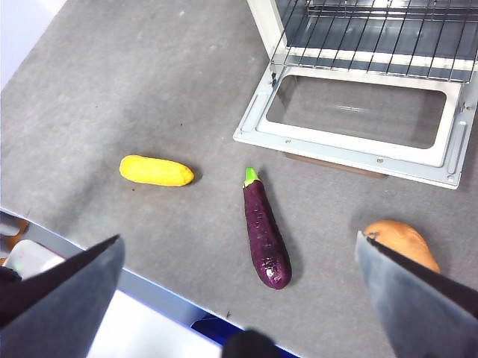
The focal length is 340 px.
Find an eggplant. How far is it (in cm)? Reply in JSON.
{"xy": [265, 233], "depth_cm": 42.7}
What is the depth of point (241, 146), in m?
0.535
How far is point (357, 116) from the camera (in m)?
0.490
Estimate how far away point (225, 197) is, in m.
0.507
